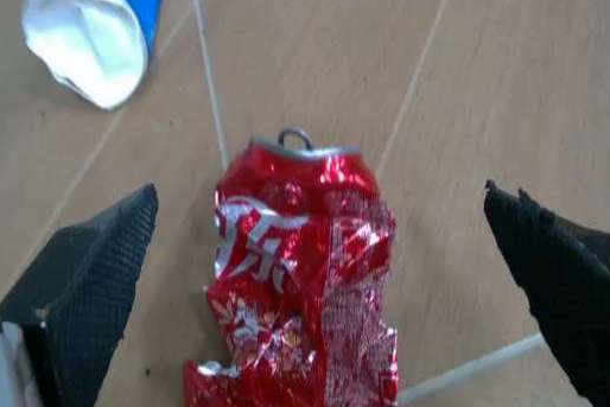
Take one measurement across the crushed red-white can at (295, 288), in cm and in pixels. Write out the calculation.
Physical span ≈ 7.8 cm
Opposite edges: (204, 288), (382, 288)
Apparent span = 382 - 204 = 178 px
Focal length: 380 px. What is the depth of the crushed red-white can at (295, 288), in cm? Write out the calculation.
Distance from the camera = focal length · physical span / apparent span = 380 · 7.8 / 178 = 16.7 cm
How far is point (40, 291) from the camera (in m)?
0.077
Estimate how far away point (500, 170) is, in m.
0.192
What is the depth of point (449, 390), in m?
0.159
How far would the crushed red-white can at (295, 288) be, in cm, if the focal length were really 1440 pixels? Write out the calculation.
Distance from the camera = focal length · physical span / apparent span = 1440 · 7.8 / 178 = 63.1 cm
